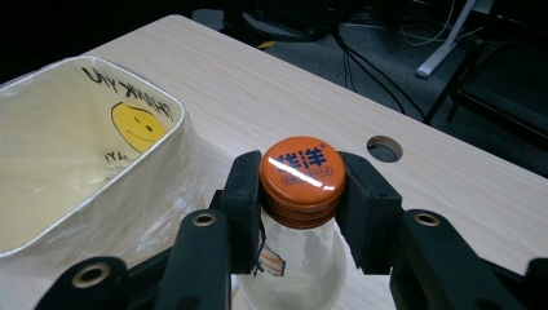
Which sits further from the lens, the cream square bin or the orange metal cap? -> The cream square bin is farther.
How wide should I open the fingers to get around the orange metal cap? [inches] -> The orange metal cap: about 1.0 inches.
